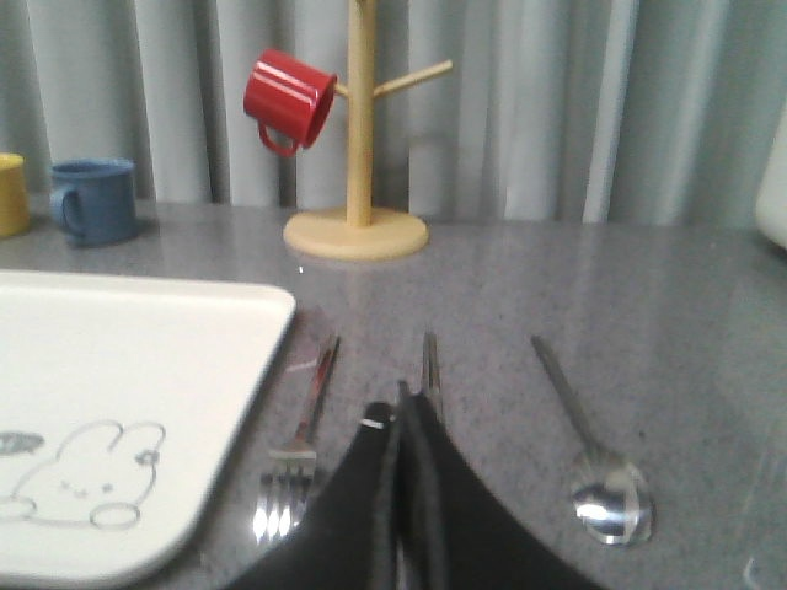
Q1. For the slowest grab of the spoon at x=610, y=494, should the gripper parked at the right or left edge of the picture be used?
A1. left

Q2. Which way should the gripper move sideways to bump into the fork at x=285, y=486, right or left, from the camera's view?
A2. left

Q3. A point further along the ray from the spoon at x=610, y=494 past the fork at x=285, y=486 lies on which side of the fork at x=285, y=486, right or left?
A3. left

Q4. Mirror this picture across its vertical midline: is the tray at x=132, y=375 now left or right of centre?
A4. right

